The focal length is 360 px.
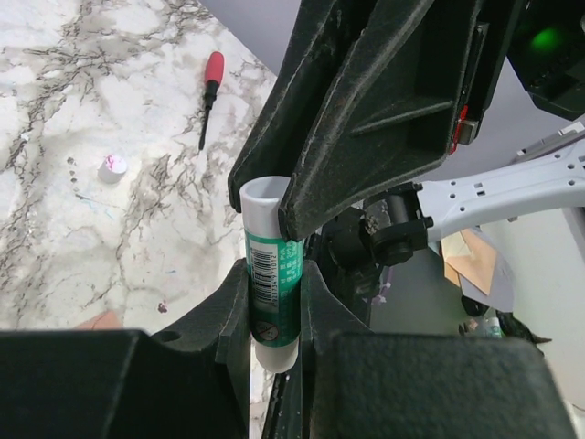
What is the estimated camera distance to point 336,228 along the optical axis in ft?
1.769

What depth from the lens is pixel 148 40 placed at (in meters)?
0.445

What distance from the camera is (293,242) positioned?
11.3 centimetres

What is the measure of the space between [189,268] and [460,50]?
1.010 ft

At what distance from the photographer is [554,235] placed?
94.59 inches

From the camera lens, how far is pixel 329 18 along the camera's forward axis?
4.56 inches

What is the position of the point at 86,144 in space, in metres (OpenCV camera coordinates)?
(-0.198, -0.076, 0.336)

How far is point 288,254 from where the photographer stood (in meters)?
0.114

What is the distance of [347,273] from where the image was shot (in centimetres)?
50.9

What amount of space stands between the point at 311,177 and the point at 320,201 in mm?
11

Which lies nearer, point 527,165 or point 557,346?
point 527,165

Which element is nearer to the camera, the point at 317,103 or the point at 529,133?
the point at 317,103

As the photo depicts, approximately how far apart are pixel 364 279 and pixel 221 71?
1.171 ft

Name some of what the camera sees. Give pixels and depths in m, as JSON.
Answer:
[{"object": "green glue stick", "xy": [272, 288], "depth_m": 0.119}, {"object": "red-handled screwdriver", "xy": [210, 87], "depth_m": 0.470}, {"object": "small white cap", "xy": [111, 167], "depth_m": 0.322}]

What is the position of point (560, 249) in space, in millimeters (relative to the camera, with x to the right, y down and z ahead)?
(1763, 168, 2355)

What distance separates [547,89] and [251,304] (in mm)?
206

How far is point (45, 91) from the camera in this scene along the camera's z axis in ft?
1.078

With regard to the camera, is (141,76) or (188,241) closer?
(188,241)
